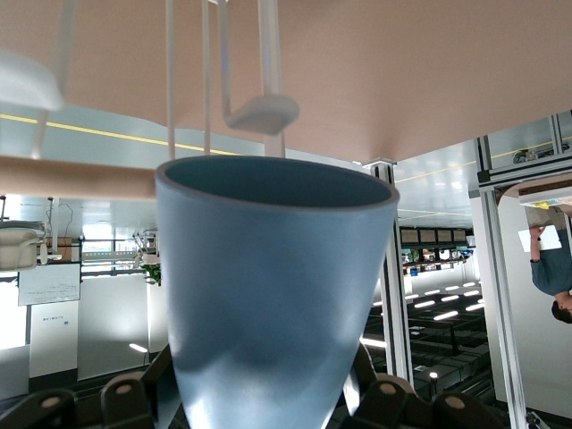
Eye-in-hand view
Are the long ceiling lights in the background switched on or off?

switched on

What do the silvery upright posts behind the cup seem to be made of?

metal, probably aluminium

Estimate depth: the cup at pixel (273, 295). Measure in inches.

3.5 inches

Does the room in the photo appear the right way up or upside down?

upside down

